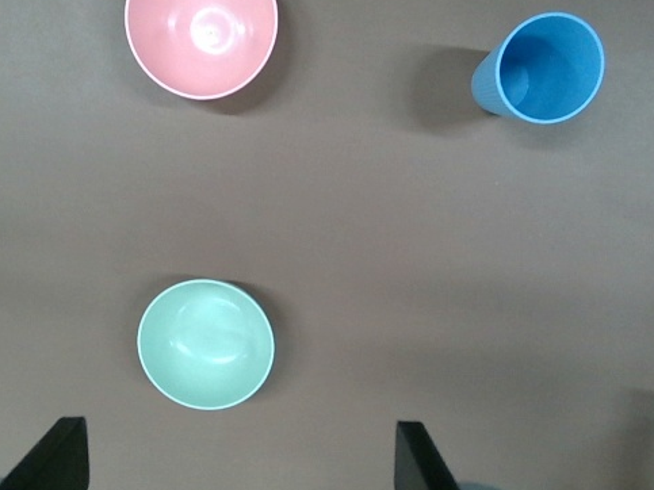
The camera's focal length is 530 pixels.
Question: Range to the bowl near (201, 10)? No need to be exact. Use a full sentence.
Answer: From where the picture was taken, the bowl near (201, 10) is about 50cm away.

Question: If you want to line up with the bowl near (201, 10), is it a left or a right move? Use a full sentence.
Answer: In the photo, the bowl near (201, 10) is found to the left of the gripper.

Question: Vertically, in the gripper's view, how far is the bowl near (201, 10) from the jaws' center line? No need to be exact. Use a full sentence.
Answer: In tool coordinates, the vertical delta from the gripper's pointing axis to the bowl near (201, 10) is 24cm up.

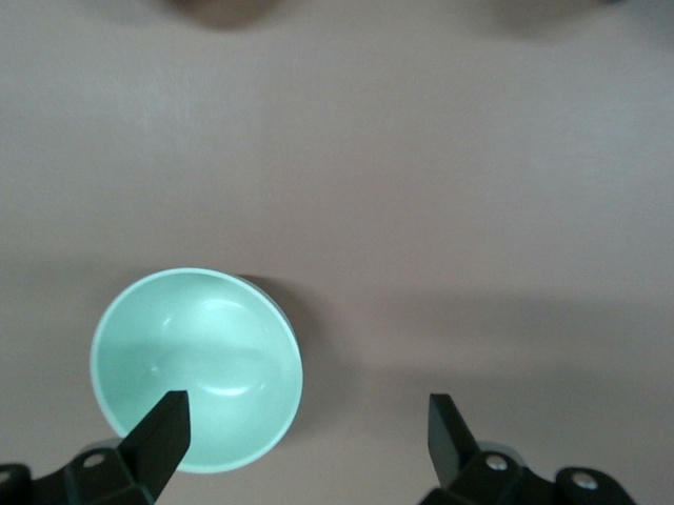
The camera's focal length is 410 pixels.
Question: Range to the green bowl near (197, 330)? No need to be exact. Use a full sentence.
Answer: From where the picture was taken, the green bowl is about 31cm away.

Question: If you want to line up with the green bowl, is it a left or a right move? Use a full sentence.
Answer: In the photo, the green bowl is found to the left of the gripper.

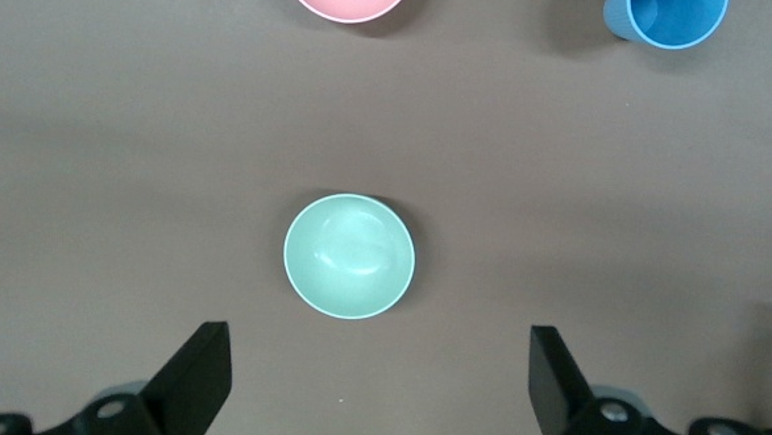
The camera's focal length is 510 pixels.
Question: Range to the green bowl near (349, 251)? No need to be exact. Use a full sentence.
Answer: From where the picture was taken, the green bowl is about 58cm away.

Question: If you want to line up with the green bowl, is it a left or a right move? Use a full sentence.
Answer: In the photo, the green bowl is found to the left of the gripper.

